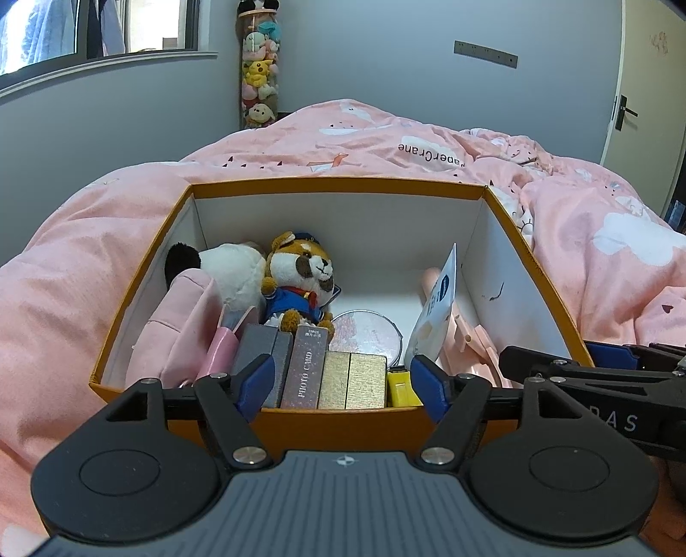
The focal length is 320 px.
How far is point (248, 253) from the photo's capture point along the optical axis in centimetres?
28.4

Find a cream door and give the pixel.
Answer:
(643,86)

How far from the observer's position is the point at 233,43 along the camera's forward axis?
1598 millimetres

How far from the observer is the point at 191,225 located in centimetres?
28.0

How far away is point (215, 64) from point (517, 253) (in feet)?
6.97

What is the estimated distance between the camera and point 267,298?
0.878 ft

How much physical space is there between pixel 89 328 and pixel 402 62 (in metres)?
2.19

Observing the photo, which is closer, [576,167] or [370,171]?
[370,171]

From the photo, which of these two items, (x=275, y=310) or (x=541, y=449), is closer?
(x=541, y=449)

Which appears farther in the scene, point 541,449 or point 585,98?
point 585,98

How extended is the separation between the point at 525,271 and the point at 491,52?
2.08 meters

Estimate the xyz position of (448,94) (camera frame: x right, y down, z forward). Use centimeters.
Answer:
(64.6, -124.8, 172.2)

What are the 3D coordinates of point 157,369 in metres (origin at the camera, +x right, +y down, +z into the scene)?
(-0.113, 0.049, 0.160)

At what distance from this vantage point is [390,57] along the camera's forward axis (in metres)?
1.68

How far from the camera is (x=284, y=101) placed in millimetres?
2028

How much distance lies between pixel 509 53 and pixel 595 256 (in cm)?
198.8

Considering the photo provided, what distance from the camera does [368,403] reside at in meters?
0.19

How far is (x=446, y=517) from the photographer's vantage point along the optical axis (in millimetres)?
42
